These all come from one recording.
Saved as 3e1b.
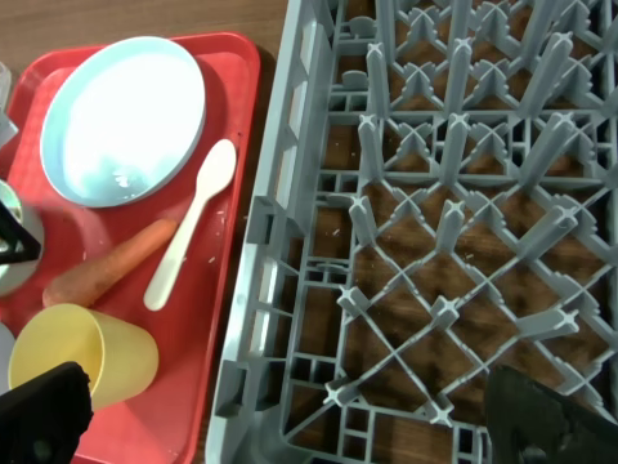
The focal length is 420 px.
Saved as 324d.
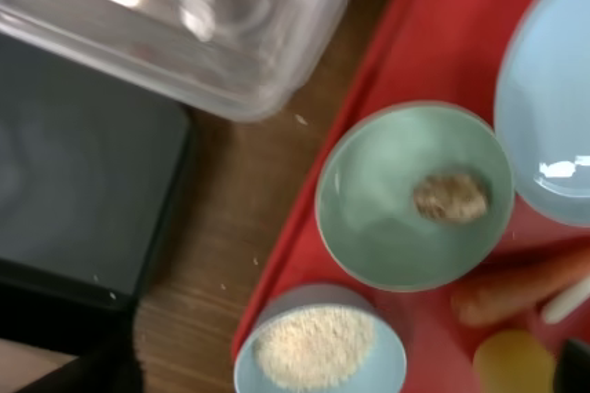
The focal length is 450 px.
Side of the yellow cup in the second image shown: right.
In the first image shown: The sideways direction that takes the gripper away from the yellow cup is right.
